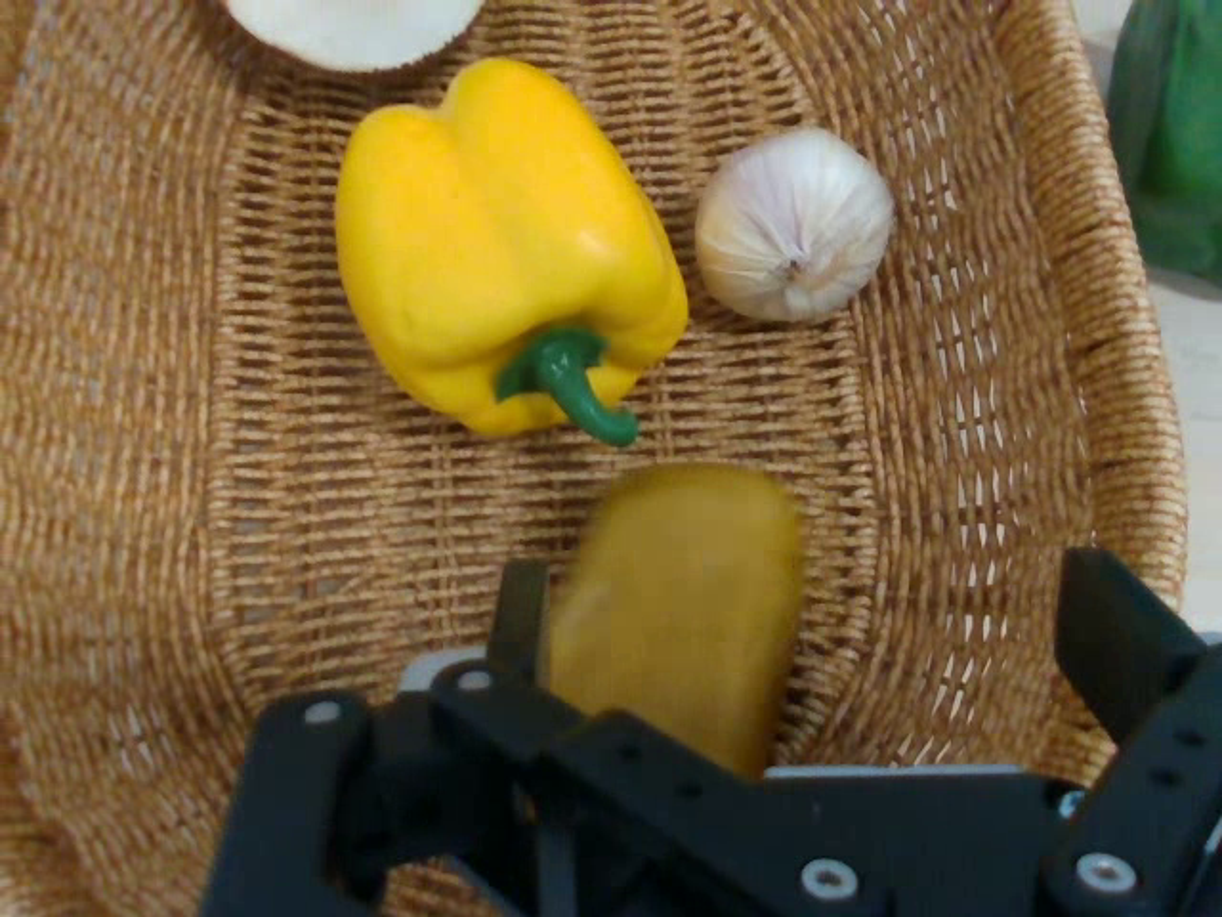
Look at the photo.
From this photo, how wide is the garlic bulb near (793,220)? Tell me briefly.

Close to 46 mm.

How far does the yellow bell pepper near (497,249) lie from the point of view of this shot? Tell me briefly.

The depth is 249 mm.

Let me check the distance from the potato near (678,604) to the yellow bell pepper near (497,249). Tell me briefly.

89 mm

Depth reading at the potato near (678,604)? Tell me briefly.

It's 262 mm away.

